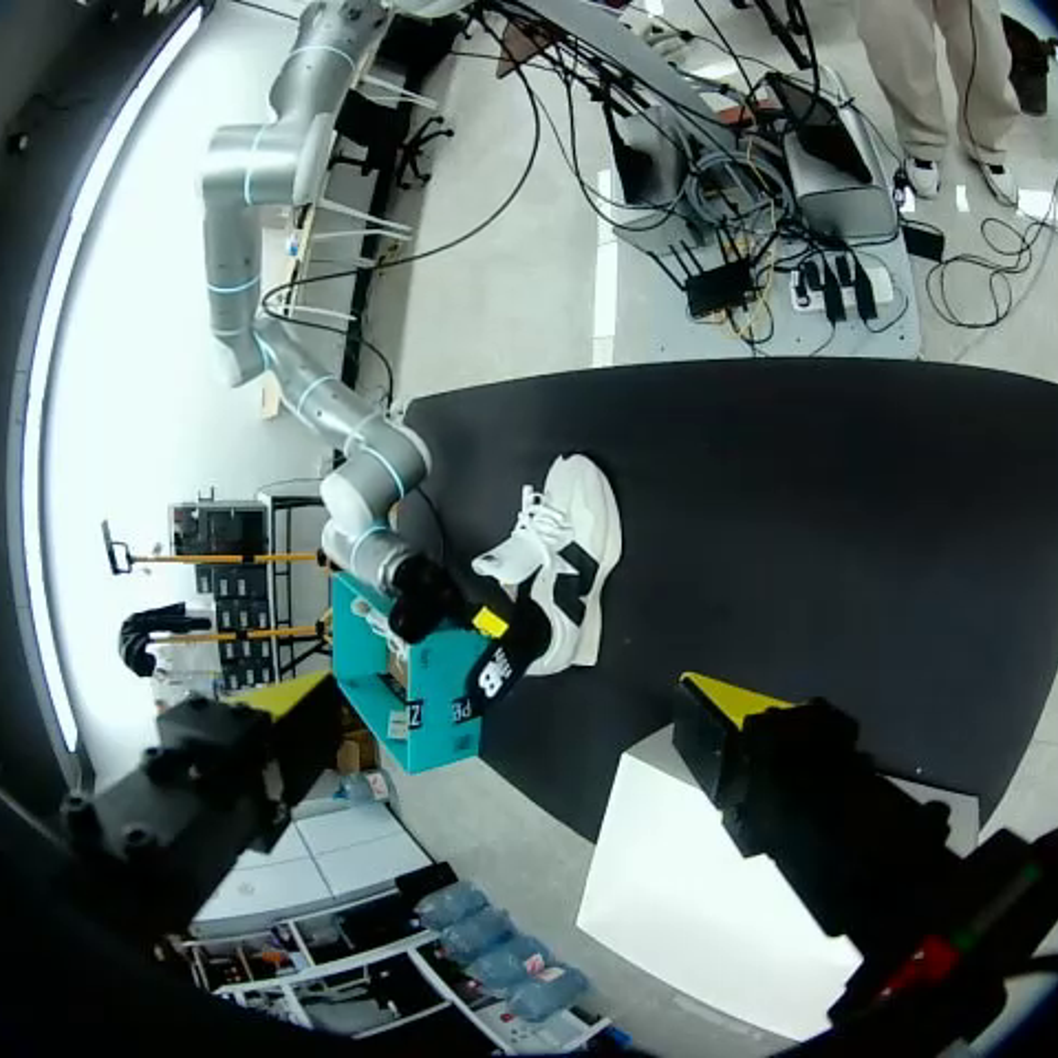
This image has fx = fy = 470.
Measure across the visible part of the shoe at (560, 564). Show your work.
Physical span ≈ 22.0 cm
Endpoints: (523, 491), (599, 638)
Span in the image = sqrt((599 - 523)^2 + (638 - 491)^2) = 165 px
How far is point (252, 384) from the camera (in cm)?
298.5
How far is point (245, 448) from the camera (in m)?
3.024
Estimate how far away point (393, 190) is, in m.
3.152
